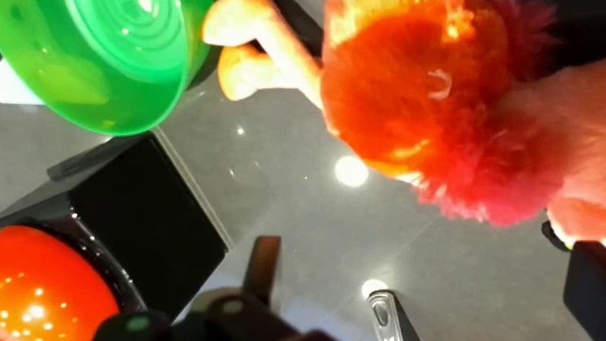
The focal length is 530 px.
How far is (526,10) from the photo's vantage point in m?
0.211

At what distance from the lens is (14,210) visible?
315 mm

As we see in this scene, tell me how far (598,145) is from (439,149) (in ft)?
0.173

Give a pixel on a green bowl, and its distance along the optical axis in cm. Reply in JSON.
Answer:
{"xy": [96, 21], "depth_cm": 30.9}

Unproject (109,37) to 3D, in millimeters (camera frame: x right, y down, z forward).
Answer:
(-108, -74, 310)

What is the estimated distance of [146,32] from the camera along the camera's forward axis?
0.979ft

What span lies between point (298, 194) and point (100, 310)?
12.6 cm

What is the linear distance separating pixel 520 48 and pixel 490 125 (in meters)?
0.041

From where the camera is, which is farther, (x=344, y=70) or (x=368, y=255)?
(x=368, y=255)

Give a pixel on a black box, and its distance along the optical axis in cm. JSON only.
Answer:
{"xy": [147, 217], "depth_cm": 31.3}

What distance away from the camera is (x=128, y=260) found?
0.294m

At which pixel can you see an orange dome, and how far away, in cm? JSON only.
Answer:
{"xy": [42, 293], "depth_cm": 27.9}

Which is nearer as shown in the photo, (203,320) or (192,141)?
(203,320)

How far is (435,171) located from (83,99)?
0.678 ft

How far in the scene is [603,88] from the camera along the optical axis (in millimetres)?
180

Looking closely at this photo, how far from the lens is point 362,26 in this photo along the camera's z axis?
18.9 centimetres

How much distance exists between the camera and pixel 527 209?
17.9 cm

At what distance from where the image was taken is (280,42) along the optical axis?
247mm

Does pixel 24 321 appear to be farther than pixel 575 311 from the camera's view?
Yes

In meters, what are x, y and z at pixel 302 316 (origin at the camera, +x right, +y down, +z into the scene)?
(0.000, 0.103, 0.372)
